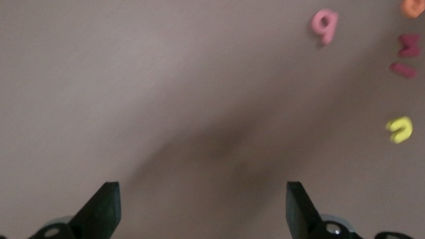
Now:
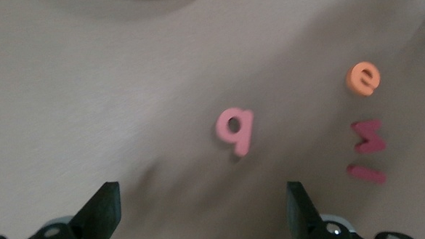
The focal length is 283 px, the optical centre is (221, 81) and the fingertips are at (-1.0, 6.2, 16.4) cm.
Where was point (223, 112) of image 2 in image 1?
[319, 10]
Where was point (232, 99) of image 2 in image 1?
[326, 2]
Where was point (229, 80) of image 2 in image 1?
out of view
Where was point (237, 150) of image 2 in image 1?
[323, 40]
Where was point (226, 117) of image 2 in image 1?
[321, 15]
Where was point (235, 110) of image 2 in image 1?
[327, 10]
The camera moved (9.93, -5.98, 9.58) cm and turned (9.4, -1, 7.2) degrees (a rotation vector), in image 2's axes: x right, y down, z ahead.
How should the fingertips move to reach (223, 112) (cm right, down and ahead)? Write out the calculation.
Same point in image 1: (319, 10)
Lens distortion: small
Without the rotation = (319, 10) rotated by (-9.4, 1, -7.2) degrees = (315, 46)
Disparity in x = 315 - 223 = 92 px
Pixels from centre = 315 - 221 = 94 px
Depth = (focal length * move right - pixels from centre * move ahead) / disparity = (283 * 9.93 - 94 * 9.58) / 92 = (2810.19 - 900.52) / 92 = 1909.67 / 92 = 20.8 cm
Right of the camera = (x - centre x) * depth / focal length = (223 - 221) * 20.8 / 283 = 0.1 cm
Down from the camera = (y - centre y) * depth / focal length = (112 - 81) * 20.8 / 283 = 2.3 cm
Offset = (right, down, depth) - fingertips = (0.1, 2.3, 20.8) - (-1.0, 6.2, 16.4) = (1.1, -3.9, 4.4) cm
Between the fingers? no
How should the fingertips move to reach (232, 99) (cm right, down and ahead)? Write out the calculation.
Same point in image 1: (326, 2)
Lens distortion: small
Without the rotation = (326, 2) rotated by (-9.4, 1, -7.2) degrees = (320, 38)
Disparity in x = 320 - 232 = 88 px
Pixels from centre = 320 - 221 = 99 px
Depth = (focal length * move right - pixels from centre * move ahead) / disparity = (283 * 9.93 - 99 * 9.58) / 88 = (2810.19 - 948.42) / 88 = 1861.77 / 88 = 21.2 cm
Right of the camera = (x - centre x) * depth / focal length = (232 - 221) * 21.2 / 283 = 0.8 cm
Down from the camera = (y - centre y) * depth / focal length = (99 - 81) * 21.2 / 283 = 1.3 cm
Offset = (right, down, depth) - fingertips = (0.8, 1.3, 21.2) - (-1.0, 6.2, 16.4) = (1.8, -4.9, 4.8) cm
Between the fingers? no
